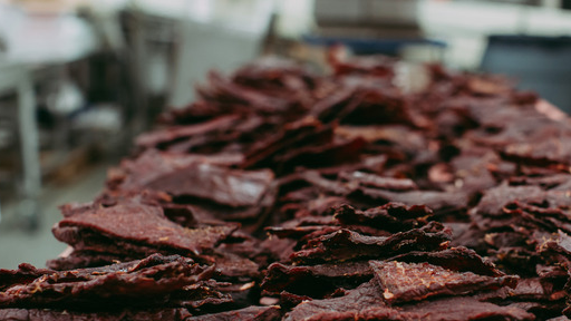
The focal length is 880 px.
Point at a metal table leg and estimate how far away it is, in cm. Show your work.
Location: (29, 151)
Opposite edges: (25, 73), (32, 229)
Span in the image = sqrt((32 - 25)^2 + (229 - 73)^2) = 156 px
Actual span: about 75.0 cm
Depth = focal length * actual span / span in the image = 880 * 75.0 / 156 = 423.1 cm
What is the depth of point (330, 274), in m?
1.856
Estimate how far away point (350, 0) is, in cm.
524.7
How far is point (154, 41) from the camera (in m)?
5.580
